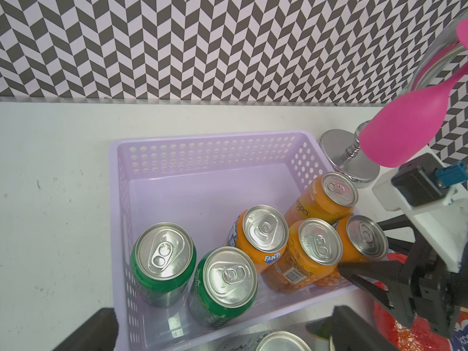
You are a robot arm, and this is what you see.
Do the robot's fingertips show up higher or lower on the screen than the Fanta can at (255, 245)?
lower
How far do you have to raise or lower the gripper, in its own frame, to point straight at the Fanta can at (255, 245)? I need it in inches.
down by 2.9 inches
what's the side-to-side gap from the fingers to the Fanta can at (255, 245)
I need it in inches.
right by 1.9 inches
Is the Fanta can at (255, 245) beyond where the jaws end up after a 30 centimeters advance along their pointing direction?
no
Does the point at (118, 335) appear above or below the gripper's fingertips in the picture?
below
